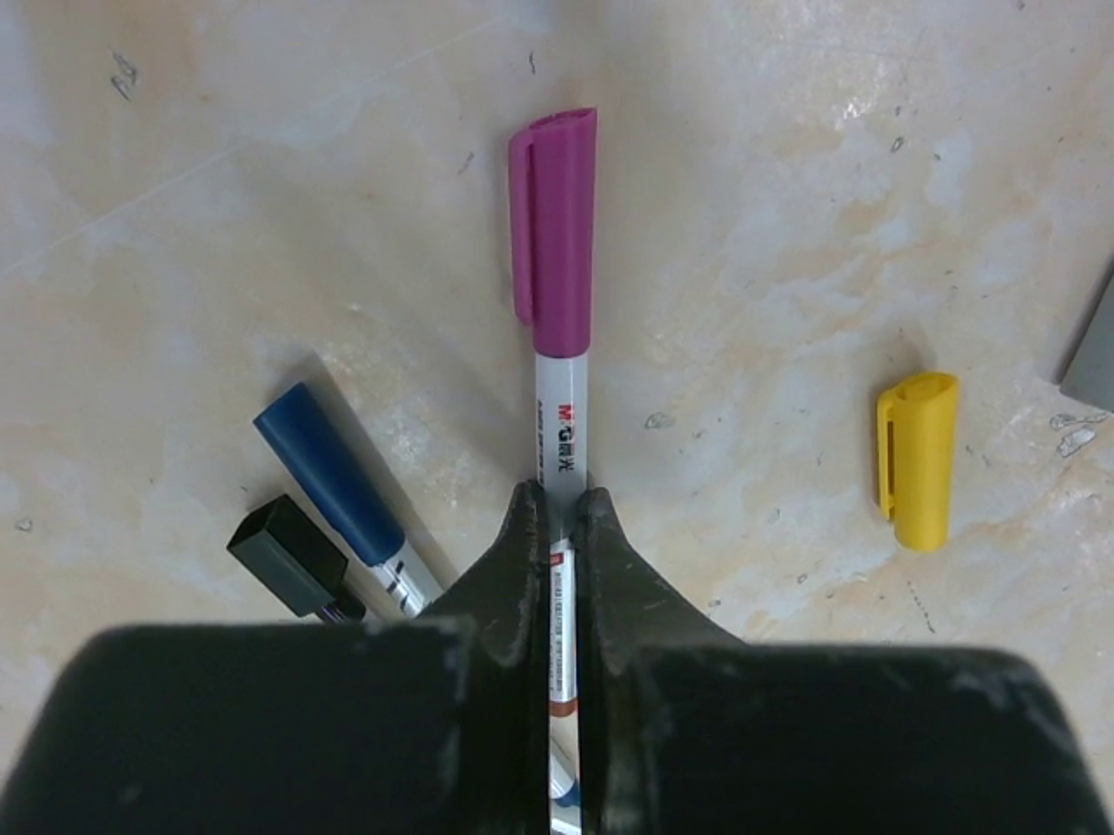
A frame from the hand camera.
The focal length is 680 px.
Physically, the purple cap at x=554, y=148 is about 1.6 inches in length.
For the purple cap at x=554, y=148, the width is 0.5 inches.
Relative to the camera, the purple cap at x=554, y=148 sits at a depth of 4.2 inches.
